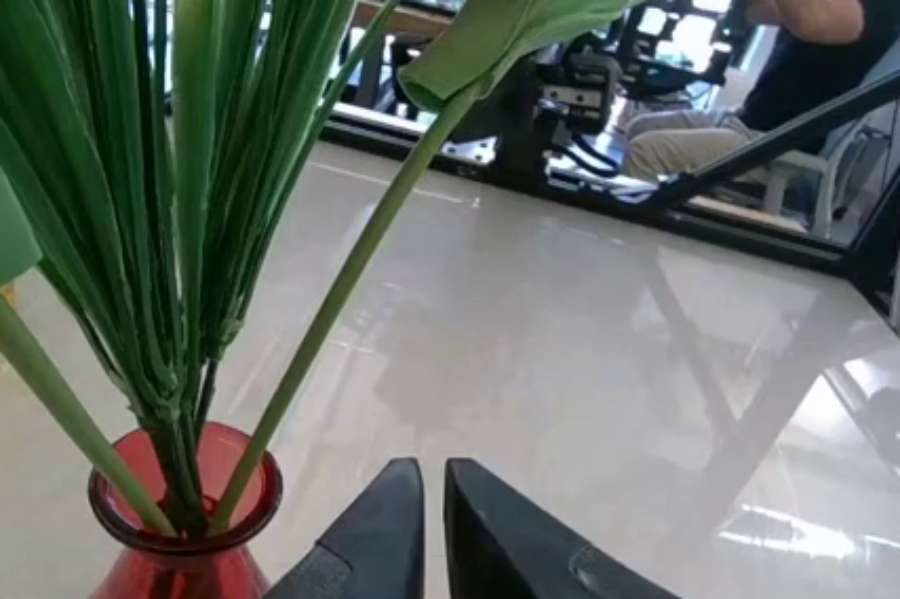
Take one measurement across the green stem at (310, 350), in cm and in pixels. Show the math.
True size ≈ 11.0 cm
Edges: (211, 521), (462, 91)
Size in pixels = √((462 − 211)² + (521 − 91)²) = 498 px
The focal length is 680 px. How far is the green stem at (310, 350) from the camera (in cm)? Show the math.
Depth = focal length × true size ÷ size in pixels = 680 × 11.0 ÷ 498 = 15.0 cm
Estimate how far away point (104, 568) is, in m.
0.255
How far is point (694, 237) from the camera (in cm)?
71.8
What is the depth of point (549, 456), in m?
0.364
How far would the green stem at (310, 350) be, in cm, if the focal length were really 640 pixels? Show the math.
Depth = focal length × true size ÷ size in pixels = 640 × 11.0 ÷ 498 = 14.1 cm
